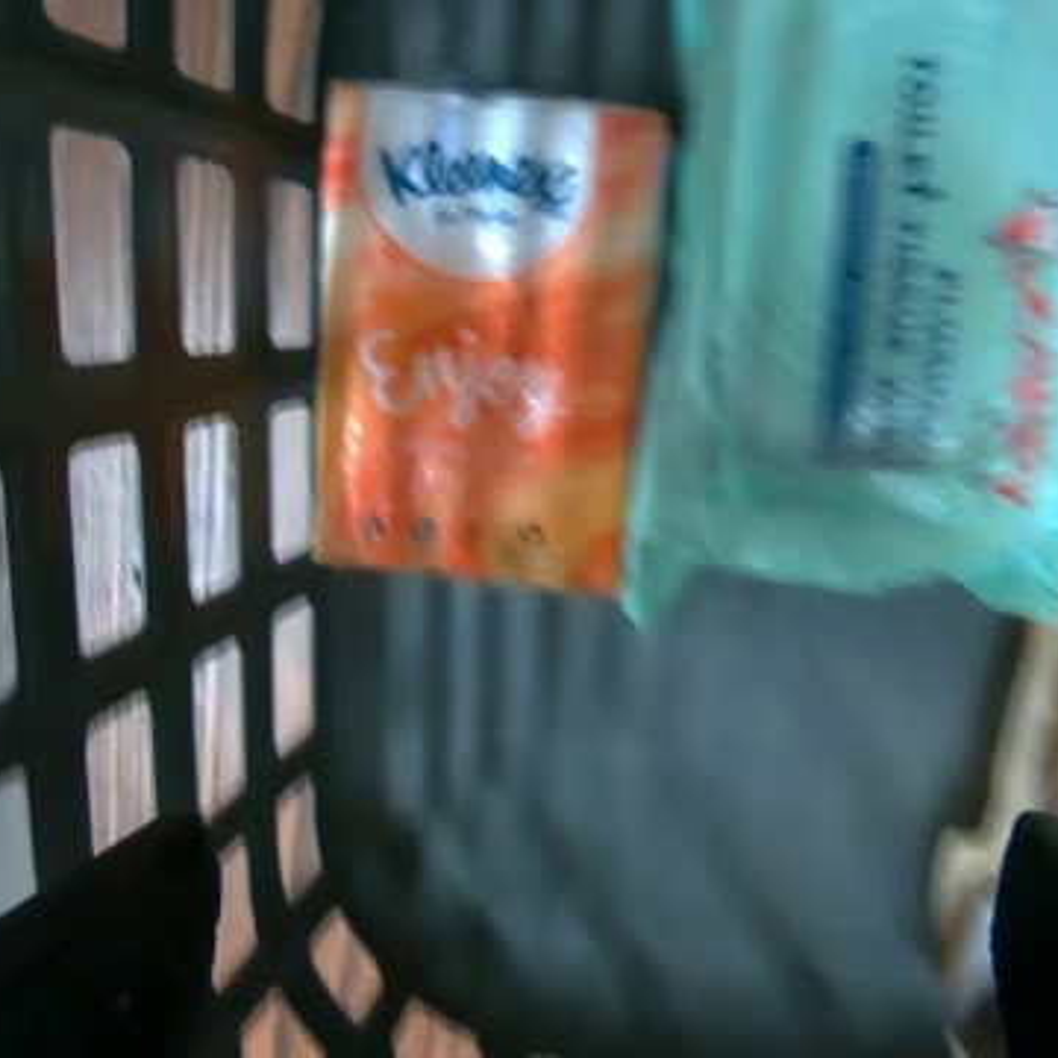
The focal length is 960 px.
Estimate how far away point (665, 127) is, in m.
0.143
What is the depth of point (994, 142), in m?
0.133
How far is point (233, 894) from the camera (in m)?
0.156
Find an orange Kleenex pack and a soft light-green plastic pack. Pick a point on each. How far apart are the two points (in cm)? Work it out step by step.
Orange Kleenex pack: at (489, 189), depth ≈ 14.5 cm
Soft light-green plastic pack: at (921, 130), depth ≈ 13.4 cm
Difference in the image plane ≈ 6.2 cm
Depth difference = 14.5 − 13.4 = 1.1 cm
Distance = √(difference in the image plane² + depth difference²) = √(6.2² + 1.1²) = 6.3 cm
